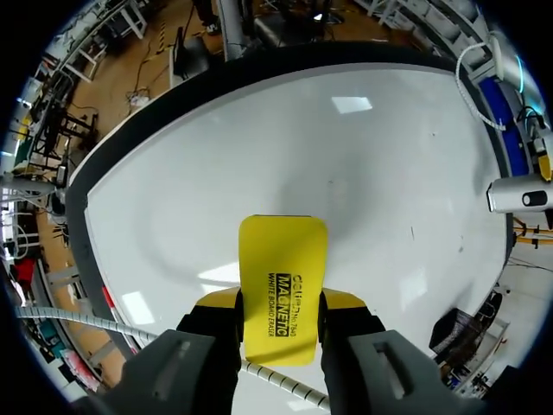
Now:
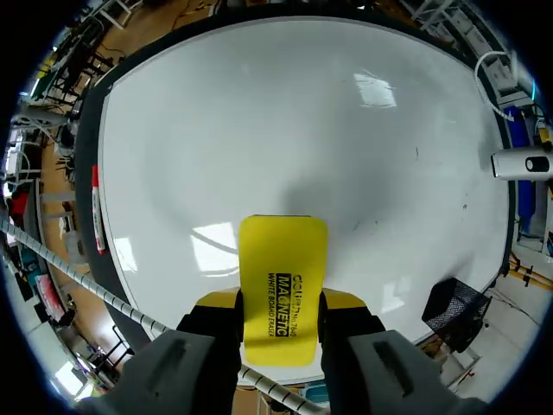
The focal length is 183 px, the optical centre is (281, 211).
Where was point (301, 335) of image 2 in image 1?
moved
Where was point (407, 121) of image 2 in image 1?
[402, 203]
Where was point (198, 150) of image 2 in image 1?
[204, 292]
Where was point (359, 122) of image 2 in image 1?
[353, 231]
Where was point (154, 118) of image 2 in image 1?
[146, 256]
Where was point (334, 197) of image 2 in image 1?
hidden
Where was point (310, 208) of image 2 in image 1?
hidden
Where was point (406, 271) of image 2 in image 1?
[407, 328]
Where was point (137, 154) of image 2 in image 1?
[145, 289]
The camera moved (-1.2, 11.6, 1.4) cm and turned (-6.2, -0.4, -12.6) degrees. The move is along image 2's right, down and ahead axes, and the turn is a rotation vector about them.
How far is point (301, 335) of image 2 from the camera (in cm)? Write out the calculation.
Same point in image 1: it moved, so can't triangulate
Estimated depth ≈ 8.9 cm
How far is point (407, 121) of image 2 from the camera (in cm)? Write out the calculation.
Same point in image 1: (402, 203)
Lens distortion: too large to triangulate
Estimated depth ≈ 16.9 cm
